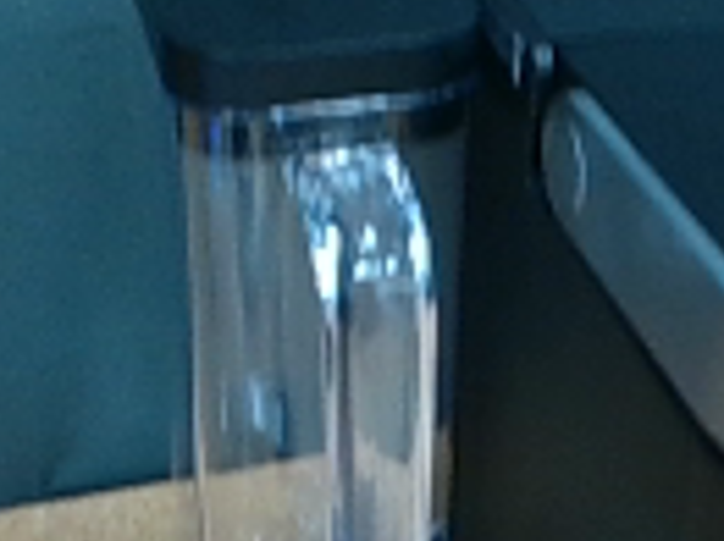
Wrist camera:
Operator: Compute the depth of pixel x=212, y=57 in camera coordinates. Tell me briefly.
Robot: The camera's distance to pixel x=212, y=57 comes out to 39.1 centimetres.
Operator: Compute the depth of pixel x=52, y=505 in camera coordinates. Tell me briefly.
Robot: The camera's distance to pixel x=52, y=505 comes out to 71.1 centimetres.
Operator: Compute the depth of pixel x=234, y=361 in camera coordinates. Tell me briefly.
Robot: The camera's distance to pixel x=234, y=361 comes out to 43.9 centimetres.
